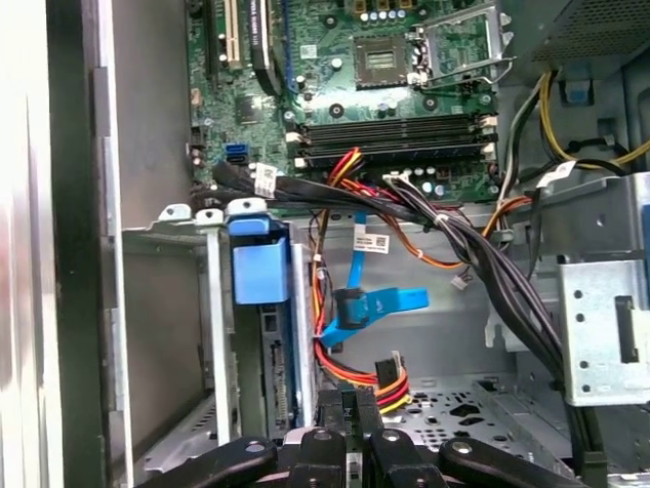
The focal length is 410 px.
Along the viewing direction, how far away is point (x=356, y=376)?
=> Roughly 229 millimeters
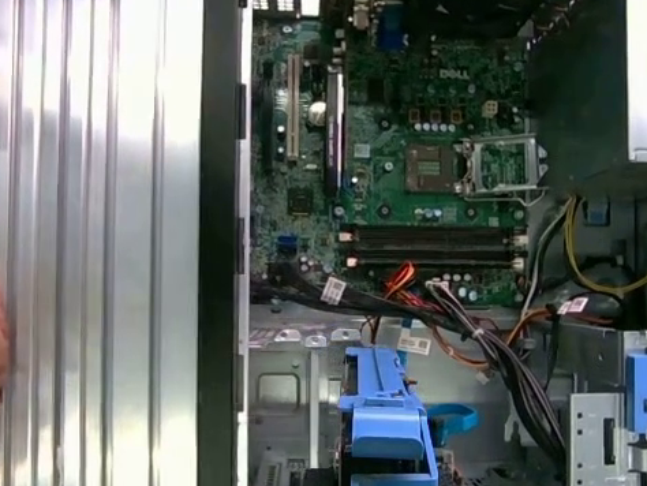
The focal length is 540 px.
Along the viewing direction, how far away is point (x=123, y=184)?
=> Roughly 473 millimeters
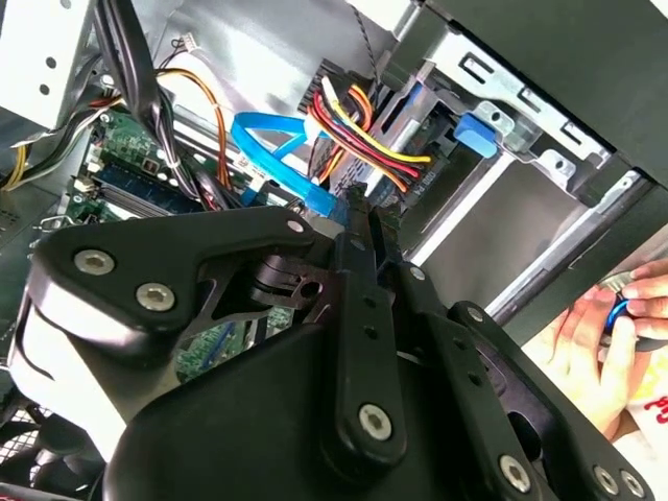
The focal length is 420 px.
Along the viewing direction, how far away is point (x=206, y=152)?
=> Roughly 314 millimeters
